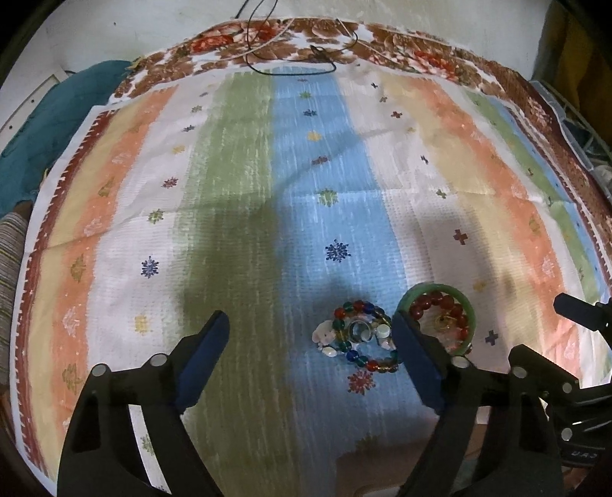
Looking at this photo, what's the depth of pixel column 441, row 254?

21.2 centimeters

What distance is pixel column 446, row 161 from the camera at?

27.4 centimeters

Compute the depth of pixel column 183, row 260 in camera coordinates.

20.1 centimeters

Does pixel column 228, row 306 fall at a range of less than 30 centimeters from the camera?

yes

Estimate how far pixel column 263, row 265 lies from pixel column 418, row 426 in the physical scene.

20.0 centimeters

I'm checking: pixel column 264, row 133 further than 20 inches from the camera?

no

